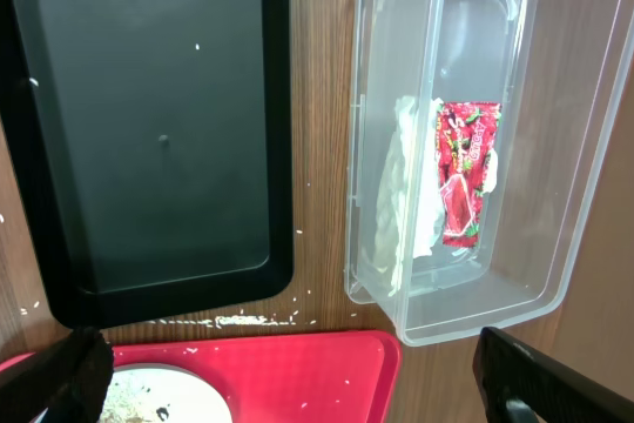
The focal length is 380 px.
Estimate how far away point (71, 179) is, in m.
0.284
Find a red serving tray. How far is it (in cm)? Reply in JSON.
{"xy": [319, 376], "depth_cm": 42.5}
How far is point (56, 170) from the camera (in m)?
0.279
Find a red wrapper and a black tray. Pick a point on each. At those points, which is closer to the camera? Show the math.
Red wrapper: at (469, 119), depth ~ 33.5 cm
Black tray: at (142, 82), depth ~ 28.0 cm
Depths: 28.0 < 33.5
Answer: black tray
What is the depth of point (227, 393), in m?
0.391
